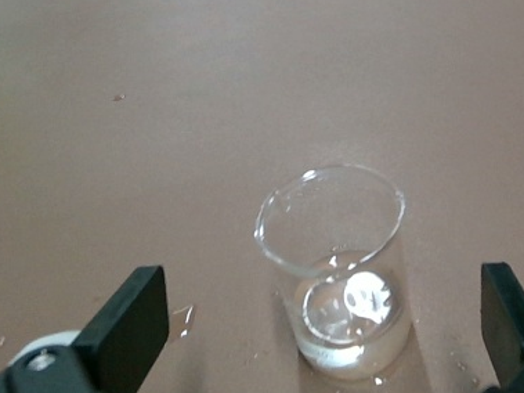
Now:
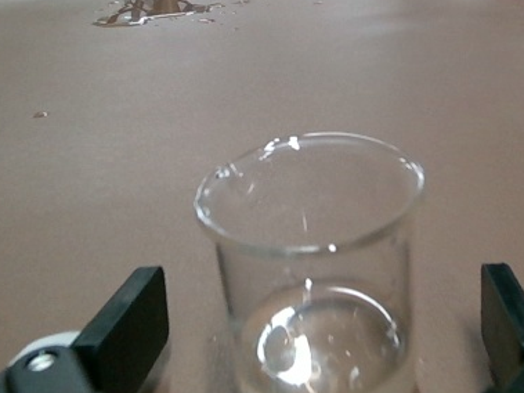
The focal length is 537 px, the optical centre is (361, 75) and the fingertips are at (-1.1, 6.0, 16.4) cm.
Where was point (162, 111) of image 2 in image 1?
[215, 90]
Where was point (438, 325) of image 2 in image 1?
[442, 301]
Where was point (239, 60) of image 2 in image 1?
[277, 28]
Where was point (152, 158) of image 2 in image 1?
[212, 139]
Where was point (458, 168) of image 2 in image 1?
[471, 146]
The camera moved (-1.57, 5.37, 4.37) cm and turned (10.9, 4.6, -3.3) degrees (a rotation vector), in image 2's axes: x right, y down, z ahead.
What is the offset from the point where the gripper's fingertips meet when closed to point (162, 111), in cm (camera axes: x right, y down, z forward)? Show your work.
Match in image 1: (215, 90)
Lens distortion: small
With the camera's turn undone = (215, 90) rotated by (-10.9, -4.6, 3.3) degrees = (160, 186)
Disparity in y = 186 - 111 = 75 px
Pixels from centre = 186 - 75 = 111 px
Depth = (focal length * move down - pixels from centre * move ahead) / disparity = (537 * 5.37 - 111 * 4.37) / 75 = (2883.69 - 485.07) / 75 = 2398.62 / 75 = 32.0 cm
Right of the camera = (x - centre x) * depth / focal length = (162 - 361) * 32.0 / 537 = -11.9 cm
Down from the camera = (y - centre y) * depth / focal length = (111 - 75) * 32.0 / 537 = 2.1 cm
Offset = (right, down, depth) - fingertips = (-11.9, 2.1, 32.0) - (-1.1, 6.0, 16.4) = (-10.8, -3.9, 15.6) cm
Between the fingers? no
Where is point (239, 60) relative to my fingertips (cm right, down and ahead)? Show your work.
Match in image 1: (277, 28)
Lens distortion: small
With the camera's turn undone = (277, 28) rotated by (-10.9, -4.6, 3.3) degrees = (232, 124)
Disparity in y = 124 - 60 = 64 px
Pixels from centre = 124 - 75 = 49 px
Depth = (focal length * move down - pixels from centre * move ahead) / disparity = (537 * 5.37 - 49 * 4.37) / 64 = (2883.69 - 214.13) / 64 = 2669.56 / 64 = 41.7 cm
Right of the camera = (x - centre x) * depth / focal length = (239 - 361) * 41.7 / 537 = -9.5 cm
Down from the camera = (y - centre y) * depth / focal length = (60 - 75) * 41.7 / 537 = -1.2 cm
Offset = (right, down, depth) - fingertips = (-9.5, -1.2, 41.7) - (-1.1, 6.0, 16.4) = (-8.4, -7.2, 25.3) cm
Between the fingers? no
